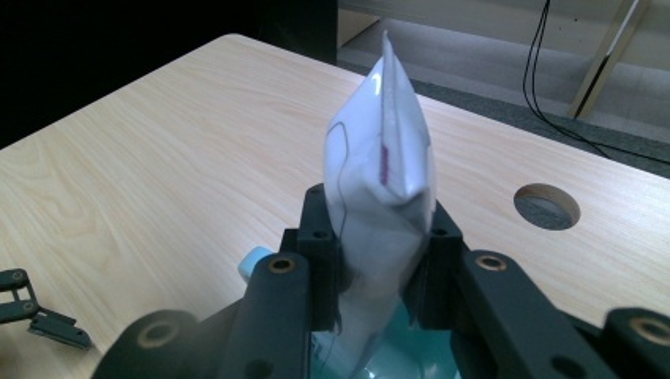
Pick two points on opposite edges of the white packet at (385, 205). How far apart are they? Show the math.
Real span ≈ 2.4 cm
Endpoints: (327, 202), (433, 208)
Apparent span = √((433 − 327)² + (208 − 202)²) = 106 px
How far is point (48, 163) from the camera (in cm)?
40.6
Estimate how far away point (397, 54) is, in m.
1.813
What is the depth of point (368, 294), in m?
0.086
